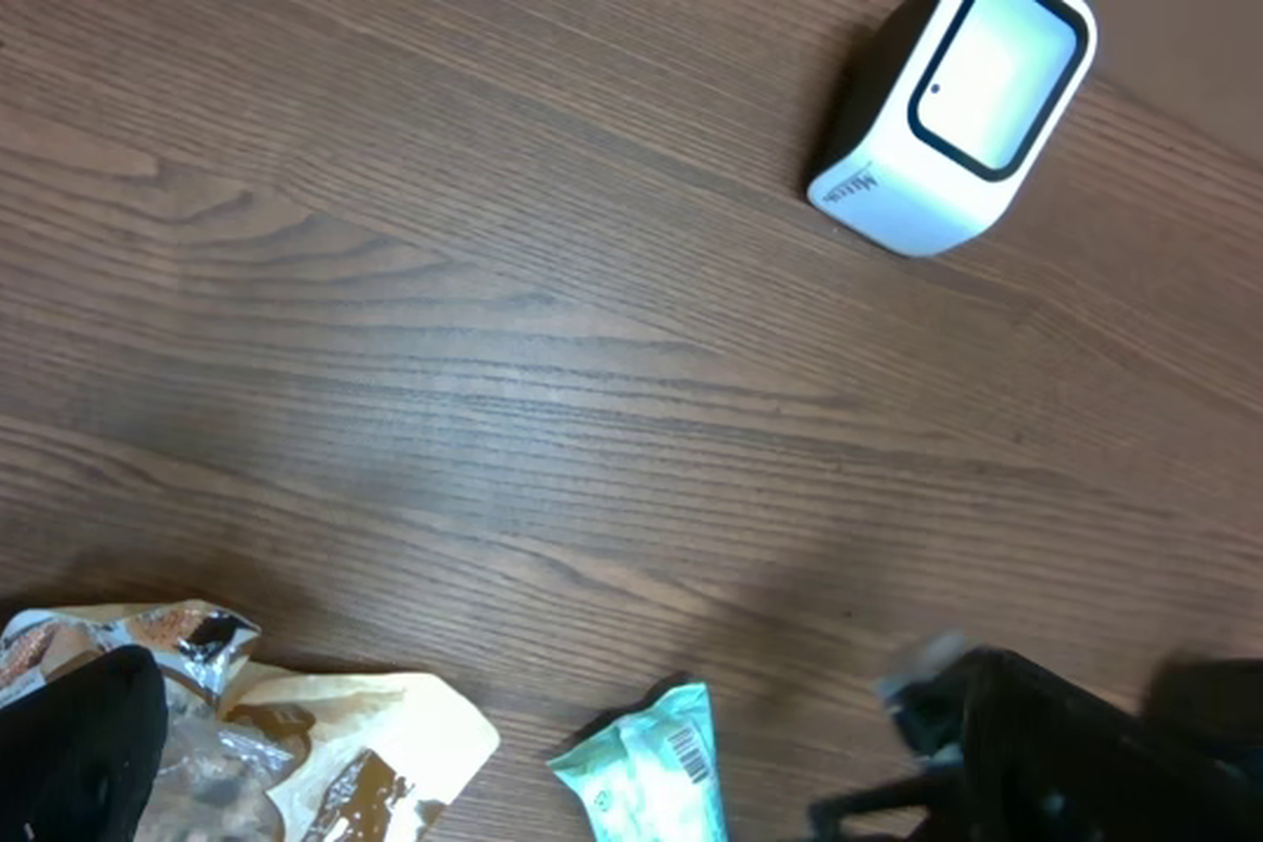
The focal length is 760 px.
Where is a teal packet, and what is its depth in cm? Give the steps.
Position in the image: (637, 770)
Edge pixels: (562, 779), (715, 761)
Apparent size = sqrt((715 - 562)^2 + (779 - 761)^2) = 154 px
Actual size: about 7.9 cm
Depth = focal length * actual size / apparent size = 760 * 7.9 / 154 = 39.0 cm
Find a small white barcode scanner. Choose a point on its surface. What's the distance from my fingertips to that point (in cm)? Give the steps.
Where the fingertips would meet: at (549, 692), depth: about 9.5 cm
Small white barcode scanner: at (969, 71), depth: about 36.3 cm
Ahead = object depth - fingertip depth = 36.3 - 9.5 = 26.8 cm
Right of the fingertips: about 20.0 cm
Down from the fingertips: about -20.4 cm
Total distance = sqrt(ahead^2 + right^2 + down^2) = sqrt(26.8^2 + 20.0^2 + (-20.4)^2) = 39.2 cm
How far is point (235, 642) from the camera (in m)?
0.278
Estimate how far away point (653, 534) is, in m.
0.394
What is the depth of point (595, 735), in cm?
38.1
